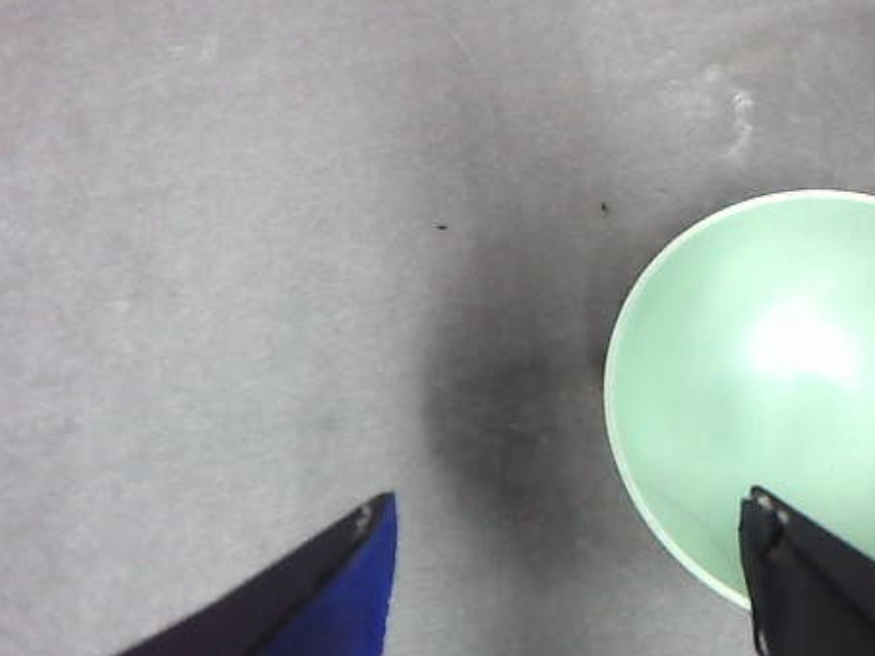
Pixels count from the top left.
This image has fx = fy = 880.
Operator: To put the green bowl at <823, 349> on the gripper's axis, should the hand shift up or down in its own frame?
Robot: Down.
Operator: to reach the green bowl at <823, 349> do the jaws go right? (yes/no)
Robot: Yes.
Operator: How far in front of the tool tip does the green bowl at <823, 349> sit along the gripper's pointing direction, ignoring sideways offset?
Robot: Approximately 21.9 centimetres.
